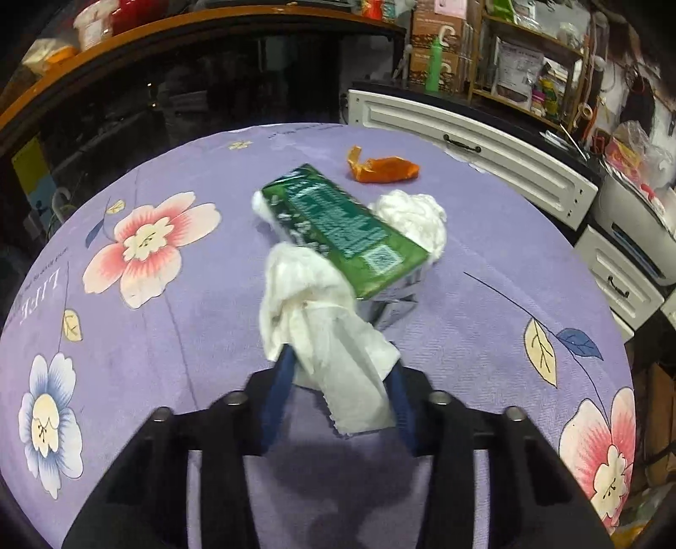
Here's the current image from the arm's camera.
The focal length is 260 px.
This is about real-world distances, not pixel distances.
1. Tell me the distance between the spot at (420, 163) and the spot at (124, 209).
They're about 15.2 in apart.
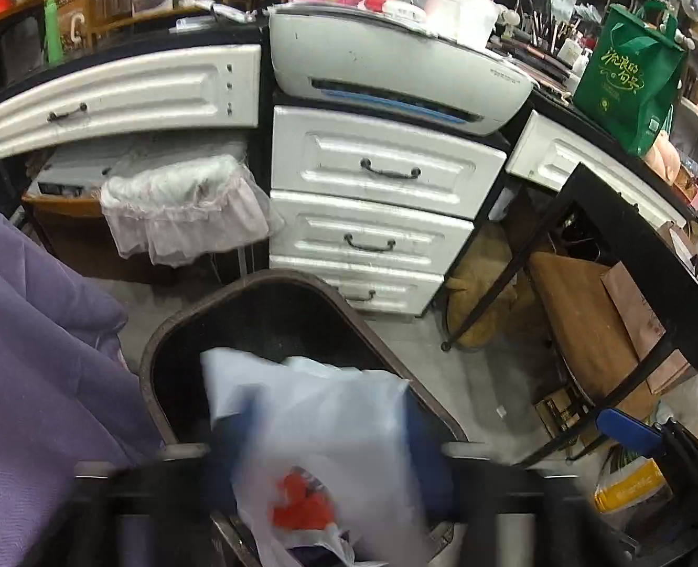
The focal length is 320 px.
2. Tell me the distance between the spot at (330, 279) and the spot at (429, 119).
They're about 17.5 in apart.
